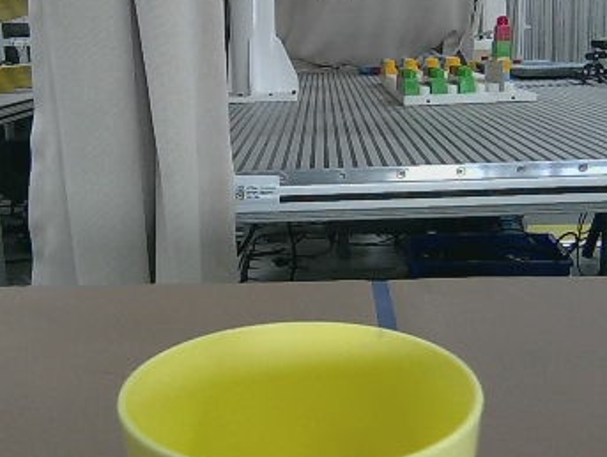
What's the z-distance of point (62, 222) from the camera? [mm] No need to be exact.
1043 mm
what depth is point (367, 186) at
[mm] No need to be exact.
1111 mm
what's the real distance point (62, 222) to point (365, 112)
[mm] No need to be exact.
903 mm
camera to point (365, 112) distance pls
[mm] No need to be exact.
1791 mm
